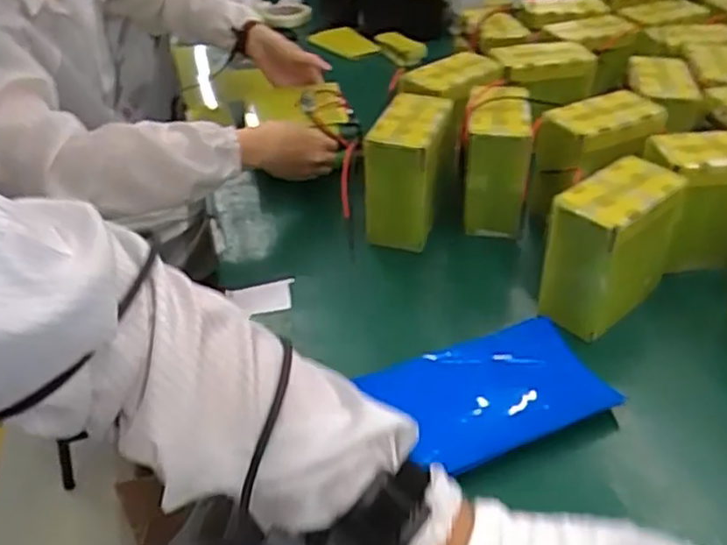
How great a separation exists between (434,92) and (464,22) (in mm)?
298

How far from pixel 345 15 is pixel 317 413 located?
126.5cm

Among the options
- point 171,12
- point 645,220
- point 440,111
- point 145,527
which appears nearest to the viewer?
point 645,220

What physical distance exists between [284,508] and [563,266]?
43.5cm

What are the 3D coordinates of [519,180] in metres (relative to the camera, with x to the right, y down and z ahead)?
(0.187, -0.109, 0.807)

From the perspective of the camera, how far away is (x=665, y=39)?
3.403 ft

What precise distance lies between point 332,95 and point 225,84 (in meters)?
0.281

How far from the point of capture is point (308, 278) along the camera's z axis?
0.808 metres

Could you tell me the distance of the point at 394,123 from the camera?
0.805 metres

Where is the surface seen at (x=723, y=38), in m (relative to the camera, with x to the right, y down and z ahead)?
(0.536, -0.348, 0.990)

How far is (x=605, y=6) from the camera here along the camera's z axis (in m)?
1.131

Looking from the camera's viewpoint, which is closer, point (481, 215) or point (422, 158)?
point (422, 158)

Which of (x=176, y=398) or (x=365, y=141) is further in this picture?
(x=365, y=141)

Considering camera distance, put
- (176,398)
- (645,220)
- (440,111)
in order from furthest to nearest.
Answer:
1. (440,111)
2. (645,220)
3. (176,398)

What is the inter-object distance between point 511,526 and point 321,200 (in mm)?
619

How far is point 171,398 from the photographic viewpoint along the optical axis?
34.0 centimetres

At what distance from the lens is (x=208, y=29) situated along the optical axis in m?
1.118

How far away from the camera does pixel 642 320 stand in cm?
72.8

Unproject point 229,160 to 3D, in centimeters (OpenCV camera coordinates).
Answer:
(-15.3, -12.8, 78.7)

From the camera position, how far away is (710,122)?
0.844 m

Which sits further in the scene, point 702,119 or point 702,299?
point 702,119

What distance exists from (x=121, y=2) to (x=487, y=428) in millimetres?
999

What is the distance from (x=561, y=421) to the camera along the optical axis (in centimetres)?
58.9
